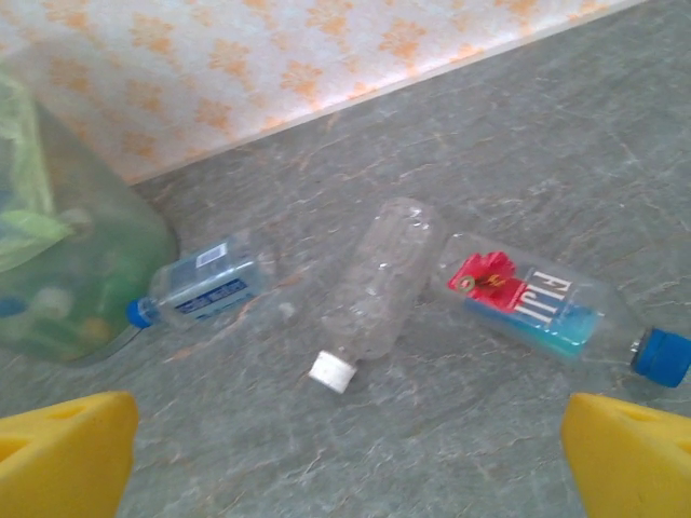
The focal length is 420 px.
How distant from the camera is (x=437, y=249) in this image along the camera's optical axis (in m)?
0.347

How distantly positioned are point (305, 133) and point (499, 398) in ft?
1.338

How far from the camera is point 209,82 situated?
0.571m

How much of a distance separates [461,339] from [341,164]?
259 millimetres

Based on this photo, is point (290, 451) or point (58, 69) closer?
point (290, 451)

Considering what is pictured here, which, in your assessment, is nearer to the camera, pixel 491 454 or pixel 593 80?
pixel 491 454

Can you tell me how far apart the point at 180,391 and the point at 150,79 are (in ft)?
1.366

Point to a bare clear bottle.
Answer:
(376, 283)

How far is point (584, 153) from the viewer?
376 mm

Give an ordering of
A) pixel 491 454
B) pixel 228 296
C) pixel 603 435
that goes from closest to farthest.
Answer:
pixel 603 435 → pixel 491 454 → pixel 228 296

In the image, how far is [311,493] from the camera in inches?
12.27

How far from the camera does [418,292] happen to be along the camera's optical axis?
1.124 ft

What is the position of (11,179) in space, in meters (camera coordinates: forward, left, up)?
(0.332, 0.269, 0.060)

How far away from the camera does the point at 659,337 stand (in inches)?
9.50

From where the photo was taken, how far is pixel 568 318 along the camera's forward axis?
0.257m

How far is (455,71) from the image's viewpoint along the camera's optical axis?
1.673 ft

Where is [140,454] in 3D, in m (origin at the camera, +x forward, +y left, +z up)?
(0.388, 0.194, -0.185)

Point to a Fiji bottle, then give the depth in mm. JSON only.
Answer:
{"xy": [534, 305], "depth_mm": 268}

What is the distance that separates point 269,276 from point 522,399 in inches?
9.88
